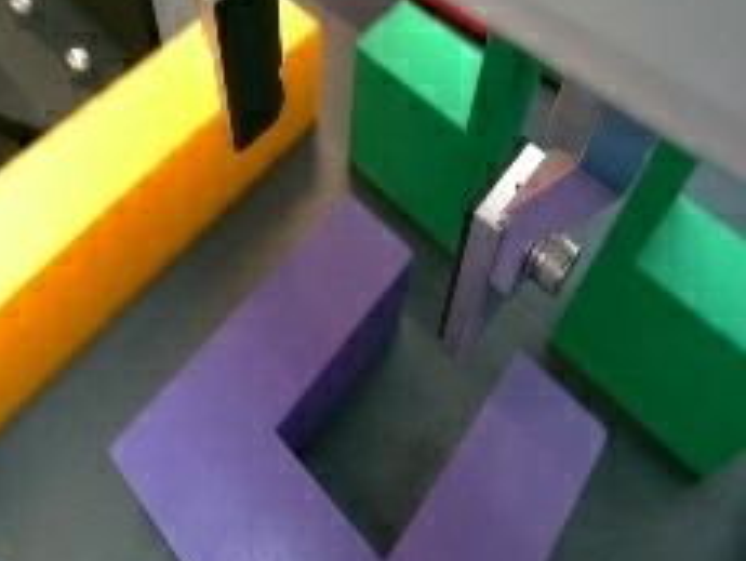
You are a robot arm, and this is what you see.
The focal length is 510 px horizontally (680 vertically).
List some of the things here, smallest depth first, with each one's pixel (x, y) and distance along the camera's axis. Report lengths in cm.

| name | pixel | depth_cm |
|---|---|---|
| green block | [656, 319] | 15.3 |
| green block | [436, 111] | 17.6 |

